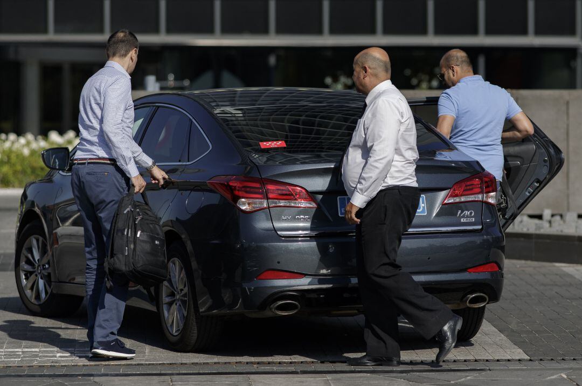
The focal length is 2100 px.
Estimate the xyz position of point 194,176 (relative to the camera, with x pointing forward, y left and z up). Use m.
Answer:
(12.23, 0.56, 0.10)

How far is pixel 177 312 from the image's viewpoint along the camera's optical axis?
1254 cm

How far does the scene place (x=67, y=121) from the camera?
154 feet

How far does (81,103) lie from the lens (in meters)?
12.1

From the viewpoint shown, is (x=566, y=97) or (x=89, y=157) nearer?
(x=89, y=157)

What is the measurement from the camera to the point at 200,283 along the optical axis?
464 inches

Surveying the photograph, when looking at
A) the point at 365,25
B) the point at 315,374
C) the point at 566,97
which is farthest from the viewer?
the point at 365,25

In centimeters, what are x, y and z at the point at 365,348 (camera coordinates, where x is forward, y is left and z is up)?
(1298, -46, -96)

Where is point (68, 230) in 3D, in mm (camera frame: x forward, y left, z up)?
(14430, 1526, -257)

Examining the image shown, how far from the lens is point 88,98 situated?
11930 millimetres

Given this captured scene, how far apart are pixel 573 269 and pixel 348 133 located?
763cm

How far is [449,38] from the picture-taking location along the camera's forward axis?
44.3m

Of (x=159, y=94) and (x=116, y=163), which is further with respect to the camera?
(x=159, y=94)

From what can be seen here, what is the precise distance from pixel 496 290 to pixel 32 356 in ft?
9.12

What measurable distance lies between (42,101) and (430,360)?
35750 millimetres

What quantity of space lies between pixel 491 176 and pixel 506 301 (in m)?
4.31

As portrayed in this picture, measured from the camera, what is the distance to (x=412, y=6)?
4406cm

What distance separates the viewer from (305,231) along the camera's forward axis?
37.1 feet

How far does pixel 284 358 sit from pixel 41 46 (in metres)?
33.8

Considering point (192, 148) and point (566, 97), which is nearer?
point (192, 148)

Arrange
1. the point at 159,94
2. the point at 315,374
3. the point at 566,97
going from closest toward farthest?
the point at 315,374 < the point at 159,94 < the point at 566,97

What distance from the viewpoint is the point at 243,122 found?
41.1 ft

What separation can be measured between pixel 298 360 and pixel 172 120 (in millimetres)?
2064
